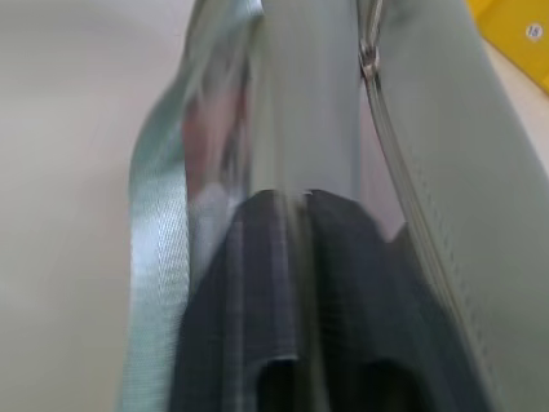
<question>Checking: how far is the fabric at 454,206 from my camera right now?
A) 0.06 m
B) 0.11 m</question>
<answer>B</answer>
<question>Work out how far the spot at 450,175 is from the camera's viewpoint.
A) 0.11 m
B) 0.06 m</question>
<answer>A</answer>
<question>Is the spot at 420,175 more in the foreground than the spot at 336,213?
A) No
B) Yes</question>
<answer>A</answer>
